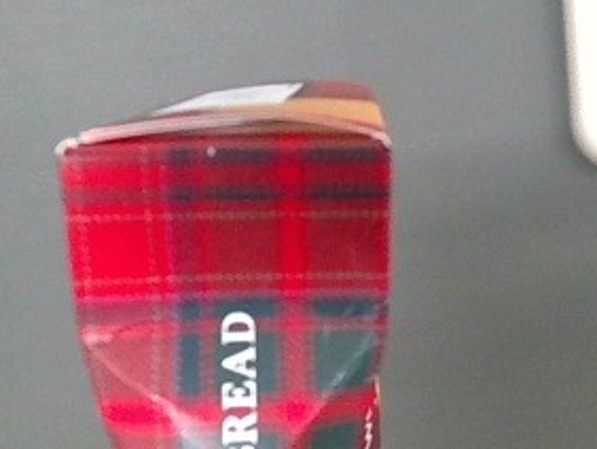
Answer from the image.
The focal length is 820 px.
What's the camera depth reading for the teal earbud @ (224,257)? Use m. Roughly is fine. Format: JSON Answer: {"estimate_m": null}
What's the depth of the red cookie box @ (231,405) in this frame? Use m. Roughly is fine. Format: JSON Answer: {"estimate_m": 0.10}
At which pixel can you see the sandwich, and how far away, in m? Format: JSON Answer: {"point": null, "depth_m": null}
